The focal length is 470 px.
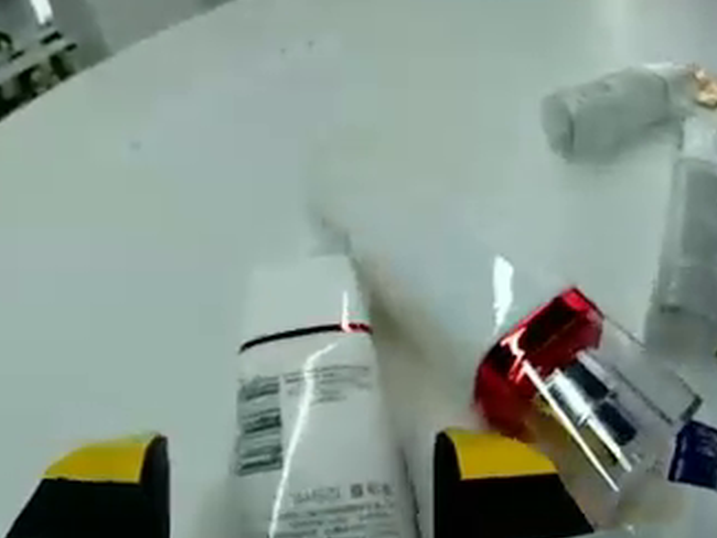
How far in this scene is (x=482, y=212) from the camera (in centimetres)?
20.2

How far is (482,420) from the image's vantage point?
5.21 inches

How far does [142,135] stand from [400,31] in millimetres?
279

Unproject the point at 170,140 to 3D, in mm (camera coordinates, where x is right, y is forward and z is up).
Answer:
(-147, 339, 101)

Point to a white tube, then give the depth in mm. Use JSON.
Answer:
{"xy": [312, 517], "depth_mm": 97}

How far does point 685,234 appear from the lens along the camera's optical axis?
0.129m

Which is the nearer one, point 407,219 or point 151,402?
point 151,402

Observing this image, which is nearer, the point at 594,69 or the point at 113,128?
the point at 594,69

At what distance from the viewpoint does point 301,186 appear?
247 mm

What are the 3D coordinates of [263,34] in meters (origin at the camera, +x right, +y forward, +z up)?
(-0.120, 0.558, 0.312)

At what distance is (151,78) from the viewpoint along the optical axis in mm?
518

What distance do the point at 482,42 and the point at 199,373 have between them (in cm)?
36.1

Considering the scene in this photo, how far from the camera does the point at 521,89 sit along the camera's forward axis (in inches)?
11.38

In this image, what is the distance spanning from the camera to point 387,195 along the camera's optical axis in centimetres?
22.6

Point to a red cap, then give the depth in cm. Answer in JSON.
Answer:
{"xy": [521, 360], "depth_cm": 10.9}

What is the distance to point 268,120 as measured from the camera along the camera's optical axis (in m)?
0.324

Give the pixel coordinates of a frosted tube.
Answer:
[693, 245]

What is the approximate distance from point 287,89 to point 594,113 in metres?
0.254

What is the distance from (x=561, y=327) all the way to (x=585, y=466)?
35mm

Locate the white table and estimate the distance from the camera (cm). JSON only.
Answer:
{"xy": [69, 219], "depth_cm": 27.7}

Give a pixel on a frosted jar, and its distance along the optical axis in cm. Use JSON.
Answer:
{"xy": [612, 109], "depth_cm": 20.4}

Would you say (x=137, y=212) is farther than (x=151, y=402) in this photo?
Yes
